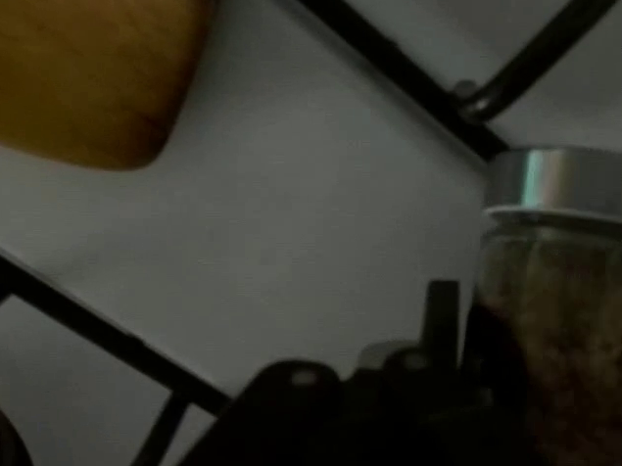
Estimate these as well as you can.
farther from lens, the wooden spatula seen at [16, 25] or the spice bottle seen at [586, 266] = wooden spatula
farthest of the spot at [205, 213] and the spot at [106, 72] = spot at [205, 213]
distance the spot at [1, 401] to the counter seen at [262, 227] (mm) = 122
